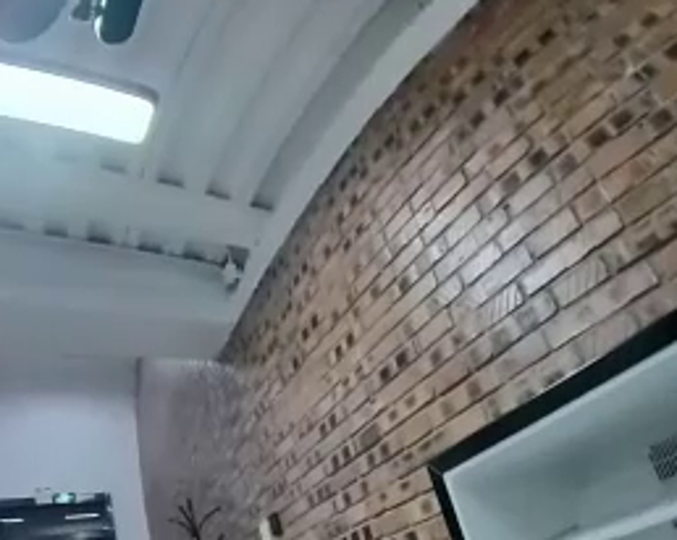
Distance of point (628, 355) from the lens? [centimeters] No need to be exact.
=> Approximately 23 cm.
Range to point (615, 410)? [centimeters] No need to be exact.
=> Approximately 27 cm.
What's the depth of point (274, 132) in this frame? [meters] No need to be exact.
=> Approximately 1.96 m.
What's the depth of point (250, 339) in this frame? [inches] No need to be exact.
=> Approximately 79 in.
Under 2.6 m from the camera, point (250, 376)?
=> Yes.
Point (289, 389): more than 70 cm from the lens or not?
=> Yes.
